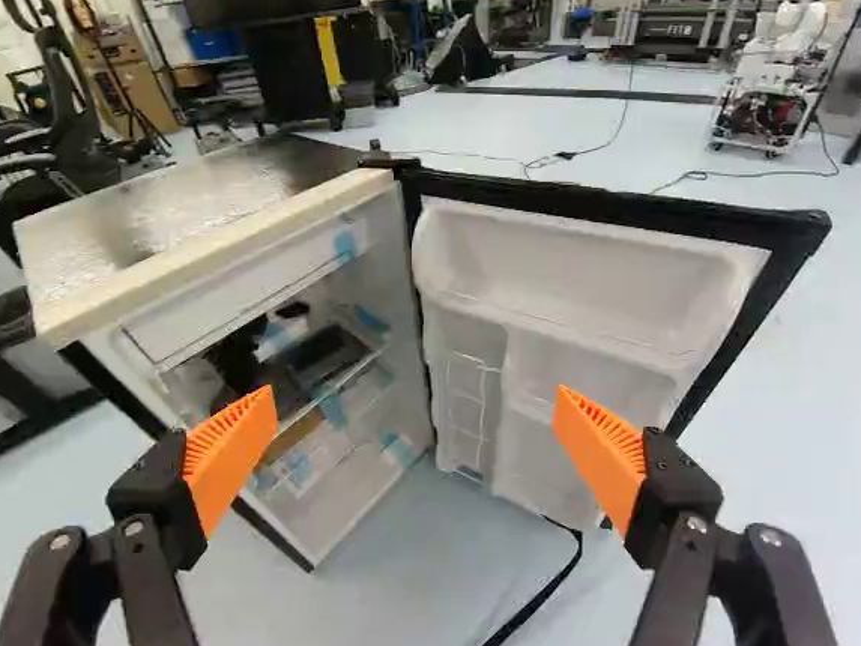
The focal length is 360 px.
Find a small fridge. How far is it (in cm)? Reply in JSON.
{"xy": [465, 307], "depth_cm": 54.0}
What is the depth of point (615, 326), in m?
0.479
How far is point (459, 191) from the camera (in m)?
0.484
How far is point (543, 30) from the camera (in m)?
7.033
